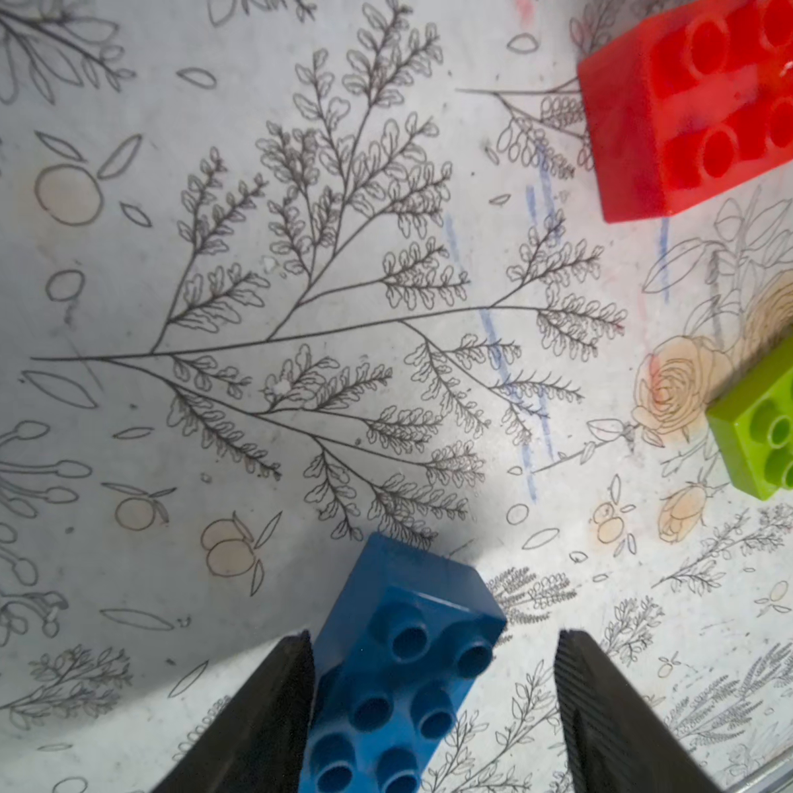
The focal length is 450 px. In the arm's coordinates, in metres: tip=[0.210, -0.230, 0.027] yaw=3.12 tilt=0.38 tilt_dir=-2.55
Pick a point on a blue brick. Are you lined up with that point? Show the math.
Blue brick: at (407, 612)
Spot straight below the gripper: (428, 652)
Gap right in the image ≈ -0.004 m
Gap up in the image ≈ 0.012 m
Image right, in the arm's axes = (cos(yaw), sin(yaw)) = (cos(3.12), sin(3.12)) = (-1.000, 0.022)
Image up, in the arm's axes = (-sin(yaw), cos(yaw)) = (-0.022, -1.000)
Move = gap right × image right + gap up × image up = -0.004 × (-1.000, 0.022) + 0.012 × (-0.022, -1.000) = (0.004, -0.012) m
New position = tip + move = (0.210, -0.230) + (0.004, -0.012) = (0.214, -0.242) m
Length of the move = √(0.004² + (-0.012)²) = 0.013 m
Lined up (within 0.02 m)? 0.013 < 0.02, so yes
